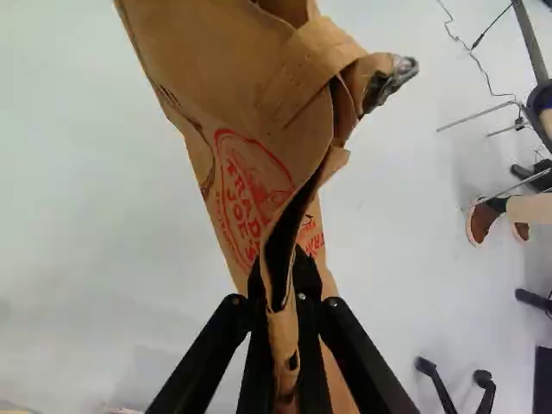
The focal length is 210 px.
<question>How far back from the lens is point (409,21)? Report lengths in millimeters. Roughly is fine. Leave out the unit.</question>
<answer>1545</answer>
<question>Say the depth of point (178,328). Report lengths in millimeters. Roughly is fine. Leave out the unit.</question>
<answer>724</answer>
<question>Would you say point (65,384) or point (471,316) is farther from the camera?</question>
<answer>point (471,316)</answer>
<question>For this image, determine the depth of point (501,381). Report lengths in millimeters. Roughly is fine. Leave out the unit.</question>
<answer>1013</answer>
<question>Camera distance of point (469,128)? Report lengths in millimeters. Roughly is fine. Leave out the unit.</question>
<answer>1437</answer>
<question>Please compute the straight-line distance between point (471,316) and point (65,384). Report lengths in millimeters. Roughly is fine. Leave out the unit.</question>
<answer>1733</answer>
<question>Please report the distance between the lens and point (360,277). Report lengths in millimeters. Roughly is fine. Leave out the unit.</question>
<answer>938</answer>
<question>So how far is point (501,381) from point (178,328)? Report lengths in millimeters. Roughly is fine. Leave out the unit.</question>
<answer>1619</answer>
